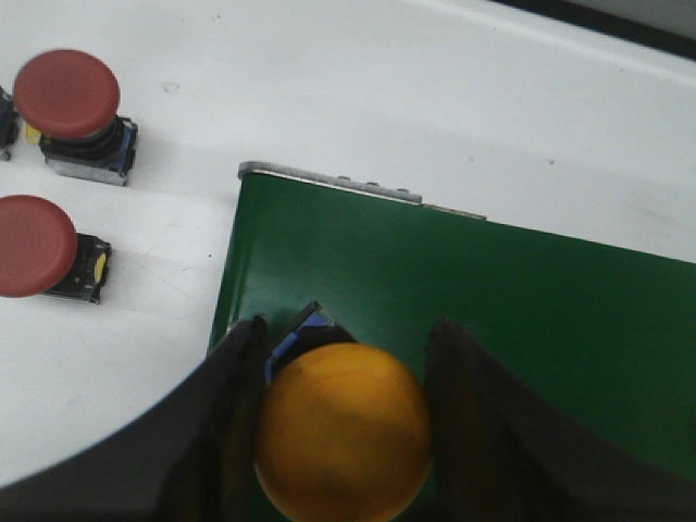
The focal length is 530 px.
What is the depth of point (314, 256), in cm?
22.2
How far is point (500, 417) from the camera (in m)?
0.082
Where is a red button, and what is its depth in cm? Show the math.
Location: (37, 233)
Edge pixels: (38, 197), (38, 293)
Apparent size = 293 − 197 = 96 px
True size ≈ 3.6 cm
Depth = focal length × true size ÷ apparent size = 530 × 3.6 ÷ 96 = 19.9 cm
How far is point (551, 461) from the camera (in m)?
0.070
